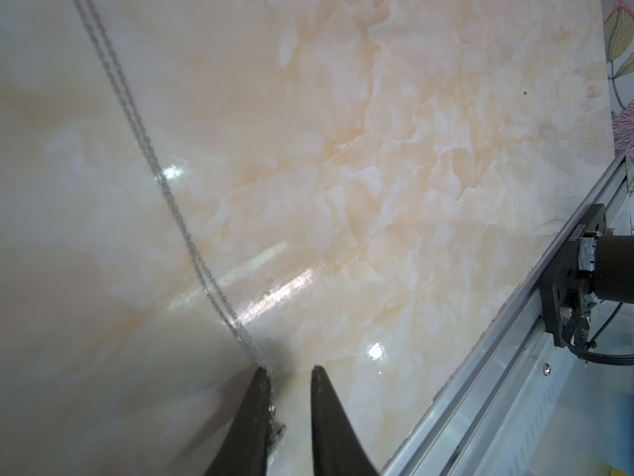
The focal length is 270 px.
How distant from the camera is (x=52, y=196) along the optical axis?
61 mm

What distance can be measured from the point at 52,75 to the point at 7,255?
0.044 metres

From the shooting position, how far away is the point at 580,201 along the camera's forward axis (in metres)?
0.338

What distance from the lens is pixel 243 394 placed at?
9.3 centimetres

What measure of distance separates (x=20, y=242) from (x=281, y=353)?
0.275 ft

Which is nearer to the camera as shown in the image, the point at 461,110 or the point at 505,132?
the point at 461,110

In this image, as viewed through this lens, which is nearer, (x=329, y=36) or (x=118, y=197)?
(x=118, y=197)

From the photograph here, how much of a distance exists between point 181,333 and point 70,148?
0.189ft

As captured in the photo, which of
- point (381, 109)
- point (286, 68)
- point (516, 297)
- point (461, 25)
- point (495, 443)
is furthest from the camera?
point (516, 297)

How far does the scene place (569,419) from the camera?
31.0 cm

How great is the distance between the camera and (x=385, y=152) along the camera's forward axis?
0.137 metres

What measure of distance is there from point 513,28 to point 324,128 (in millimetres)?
223

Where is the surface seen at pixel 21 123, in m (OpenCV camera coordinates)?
(-0.072, -0.026, 0.058)

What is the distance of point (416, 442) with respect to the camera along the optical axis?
0.156 metres

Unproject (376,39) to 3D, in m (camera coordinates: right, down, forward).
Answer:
(0.028, -0.091, 0.132)

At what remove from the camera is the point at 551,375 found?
0.276 m

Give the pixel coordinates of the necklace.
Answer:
[178, 223]

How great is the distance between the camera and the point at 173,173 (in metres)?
0.078
